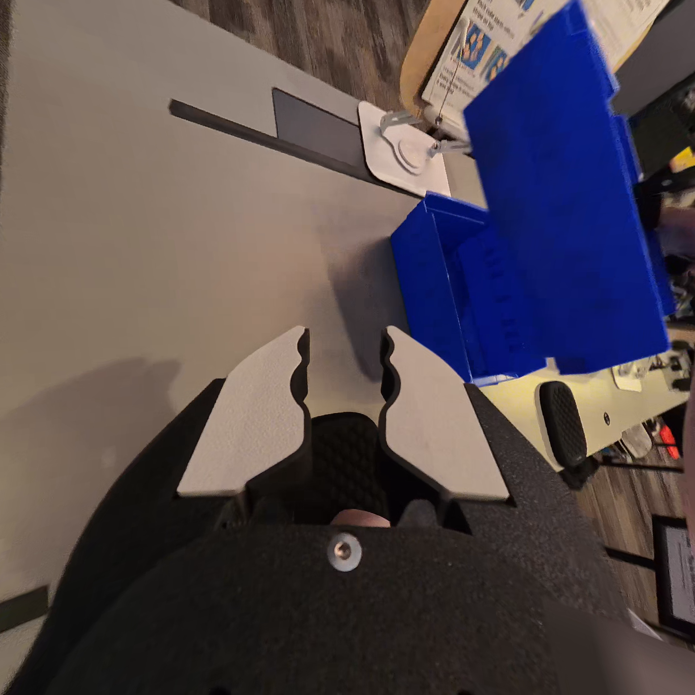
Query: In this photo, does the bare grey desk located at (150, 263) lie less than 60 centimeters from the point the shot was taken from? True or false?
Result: true
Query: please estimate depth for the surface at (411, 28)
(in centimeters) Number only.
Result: 224.8
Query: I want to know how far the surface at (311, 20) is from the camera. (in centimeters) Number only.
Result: 166.4
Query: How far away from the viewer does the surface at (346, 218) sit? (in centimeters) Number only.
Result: 46.5
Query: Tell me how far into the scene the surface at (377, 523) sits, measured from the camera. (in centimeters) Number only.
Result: 31.9
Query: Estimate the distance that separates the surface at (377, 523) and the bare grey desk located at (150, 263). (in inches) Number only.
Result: 14.6
